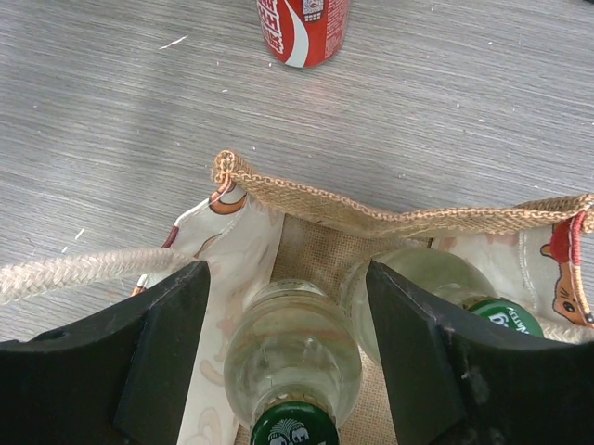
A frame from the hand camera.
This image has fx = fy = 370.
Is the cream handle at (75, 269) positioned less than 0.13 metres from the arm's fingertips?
Yes.
